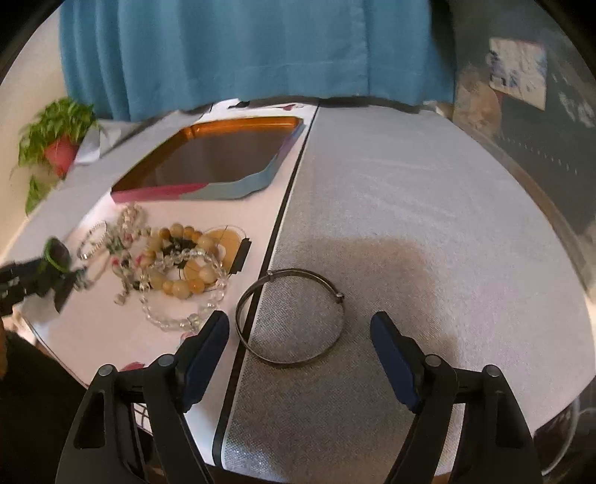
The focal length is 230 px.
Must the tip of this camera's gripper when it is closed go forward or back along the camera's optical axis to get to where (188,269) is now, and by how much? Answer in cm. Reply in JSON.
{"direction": "forward", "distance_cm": 2.6}

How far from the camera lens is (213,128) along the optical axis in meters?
0.40

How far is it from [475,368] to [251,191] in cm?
23.3

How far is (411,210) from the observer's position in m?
0.19

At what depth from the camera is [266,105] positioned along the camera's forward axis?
51.2 cm

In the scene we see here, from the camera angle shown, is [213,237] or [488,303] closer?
[488,303]

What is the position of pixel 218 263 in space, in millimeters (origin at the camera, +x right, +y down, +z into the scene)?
(-55, 8, 150)

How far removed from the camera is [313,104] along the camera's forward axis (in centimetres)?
49.5

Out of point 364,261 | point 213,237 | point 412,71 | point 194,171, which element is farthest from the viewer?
point 412,71

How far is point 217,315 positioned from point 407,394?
8.8cm

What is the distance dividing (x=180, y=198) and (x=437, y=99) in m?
0.66

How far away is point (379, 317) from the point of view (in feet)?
0.33

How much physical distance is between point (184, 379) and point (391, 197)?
21.1 centimetres

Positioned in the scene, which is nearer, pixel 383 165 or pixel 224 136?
pixel 383 165

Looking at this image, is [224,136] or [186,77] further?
[186,77]

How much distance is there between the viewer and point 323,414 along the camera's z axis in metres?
0.09

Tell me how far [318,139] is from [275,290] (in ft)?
0.85

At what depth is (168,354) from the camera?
7.0 cm

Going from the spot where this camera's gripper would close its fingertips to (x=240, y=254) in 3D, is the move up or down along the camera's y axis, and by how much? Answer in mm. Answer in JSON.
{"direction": "up", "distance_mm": 34}

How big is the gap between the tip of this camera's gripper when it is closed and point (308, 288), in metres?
0.02

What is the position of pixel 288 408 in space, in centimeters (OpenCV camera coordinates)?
(-0.5, 7.6, 9.3)

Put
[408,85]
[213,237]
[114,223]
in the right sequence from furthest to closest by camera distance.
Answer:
[408,85] → [114,223] → [213,237]

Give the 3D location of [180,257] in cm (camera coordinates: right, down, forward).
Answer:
(-9.1, 0.4, 15.9)

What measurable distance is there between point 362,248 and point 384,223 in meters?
0.04

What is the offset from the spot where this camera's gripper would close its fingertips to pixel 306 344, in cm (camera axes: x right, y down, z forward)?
(0.3, 1.4, -1.3)

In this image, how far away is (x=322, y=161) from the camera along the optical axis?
25.6 centimetres

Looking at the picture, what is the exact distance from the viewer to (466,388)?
0.05 m
